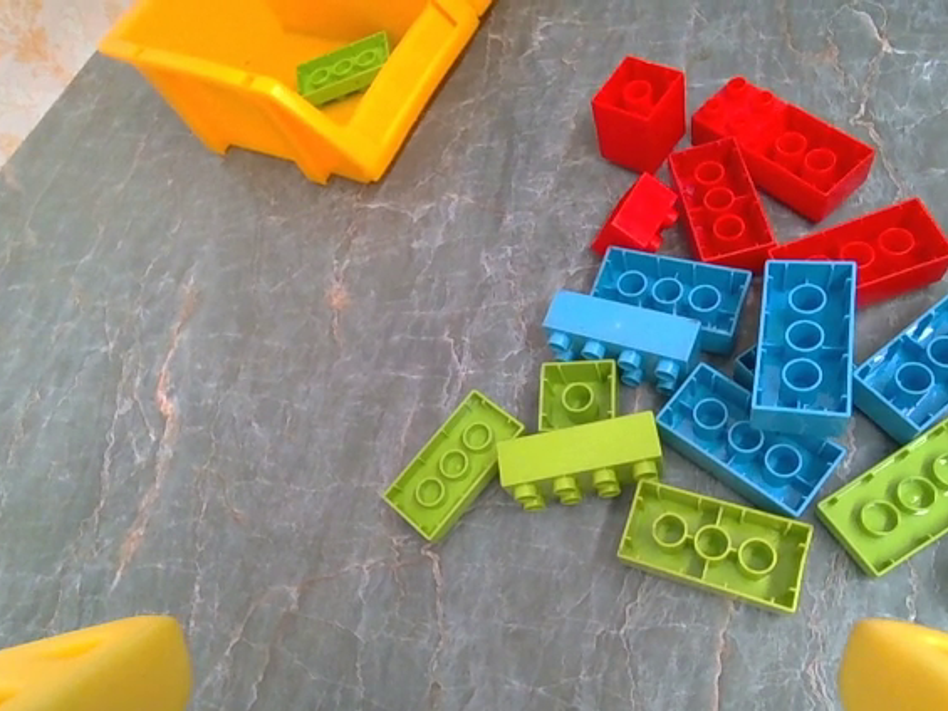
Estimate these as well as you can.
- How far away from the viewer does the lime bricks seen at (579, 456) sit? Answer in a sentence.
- I'd say 0.258 metres.
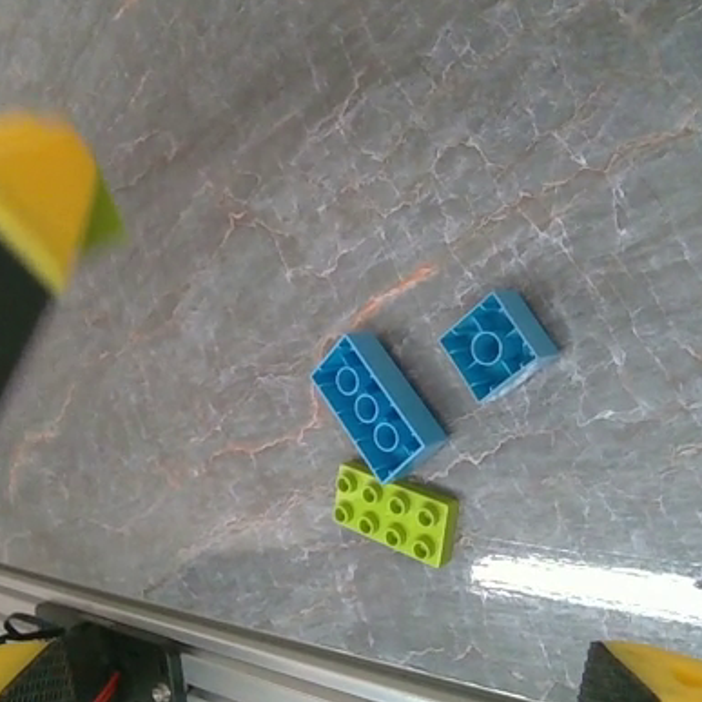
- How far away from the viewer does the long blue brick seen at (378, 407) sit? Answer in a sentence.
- I'd say 0.316 metres.
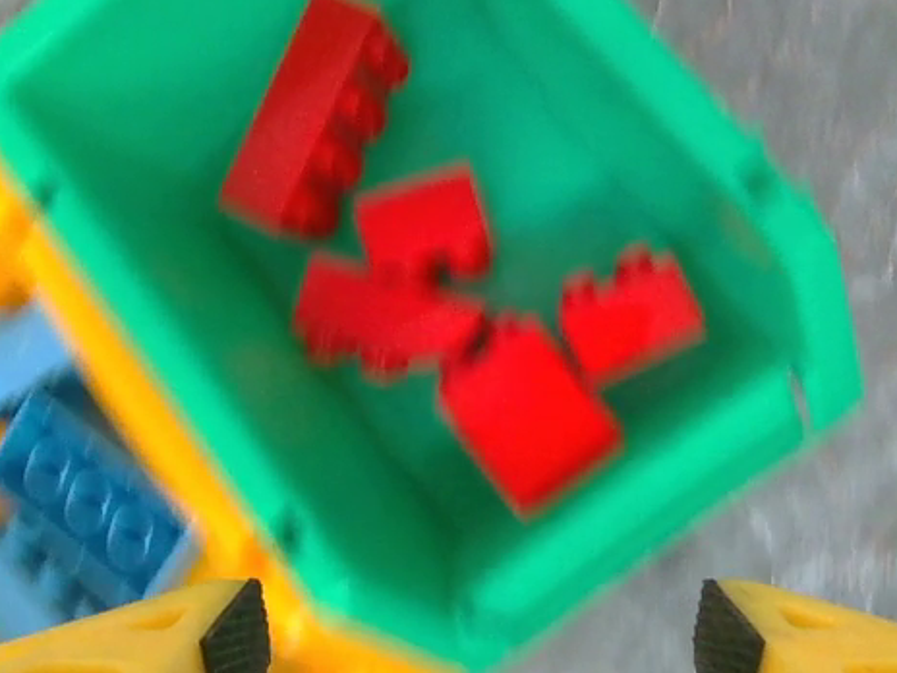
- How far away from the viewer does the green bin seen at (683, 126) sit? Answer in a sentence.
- I'd say 0.141 metres.
